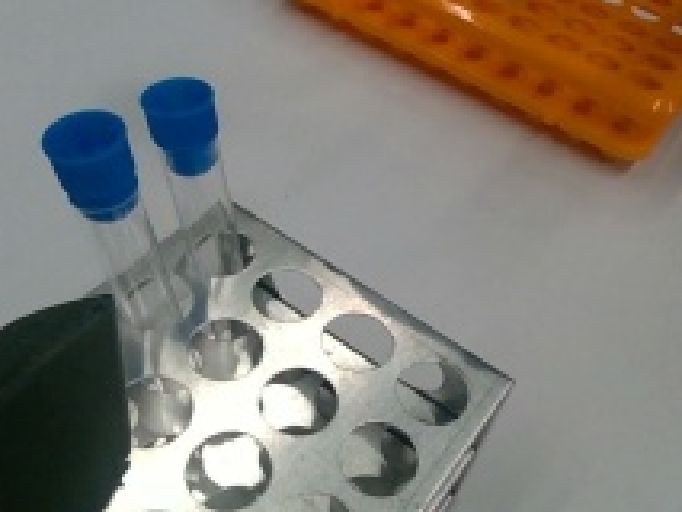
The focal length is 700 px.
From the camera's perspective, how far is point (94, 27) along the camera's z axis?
39.1 cm

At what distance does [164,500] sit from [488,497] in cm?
12.5

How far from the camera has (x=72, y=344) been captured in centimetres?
7.6

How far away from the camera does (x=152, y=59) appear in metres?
0.377

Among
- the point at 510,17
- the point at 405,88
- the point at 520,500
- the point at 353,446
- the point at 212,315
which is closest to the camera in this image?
the point at 353,446

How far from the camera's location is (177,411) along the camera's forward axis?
0.163 metres

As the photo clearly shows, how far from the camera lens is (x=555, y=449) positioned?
9.67 inches

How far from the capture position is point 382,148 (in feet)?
1.138

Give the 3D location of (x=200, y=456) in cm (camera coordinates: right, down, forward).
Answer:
(-3.1, 4.5, 15.7)

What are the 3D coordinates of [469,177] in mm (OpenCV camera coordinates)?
(64, -39, 340)

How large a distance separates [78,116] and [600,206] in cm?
26.1

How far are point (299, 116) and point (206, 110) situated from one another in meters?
0.201

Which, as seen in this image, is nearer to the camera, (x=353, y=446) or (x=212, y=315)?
(x=353, y=446)

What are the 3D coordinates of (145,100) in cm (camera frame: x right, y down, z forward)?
(-4.4, -3.5, 16.2)

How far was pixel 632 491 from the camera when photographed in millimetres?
237

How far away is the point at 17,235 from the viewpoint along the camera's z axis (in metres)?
0.290

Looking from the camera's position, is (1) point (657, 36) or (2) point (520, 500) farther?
(1) point (657, 36)

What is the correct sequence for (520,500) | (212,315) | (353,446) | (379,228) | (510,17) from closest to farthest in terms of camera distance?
(353,446)
(212,315)
(520,500)
(379,228)
(510,17)

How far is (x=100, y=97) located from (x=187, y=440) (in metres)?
0.243

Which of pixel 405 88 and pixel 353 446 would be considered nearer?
pixel 353 446

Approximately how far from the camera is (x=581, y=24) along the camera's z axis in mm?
361

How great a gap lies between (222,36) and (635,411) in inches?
11.51

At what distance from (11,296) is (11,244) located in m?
0.026
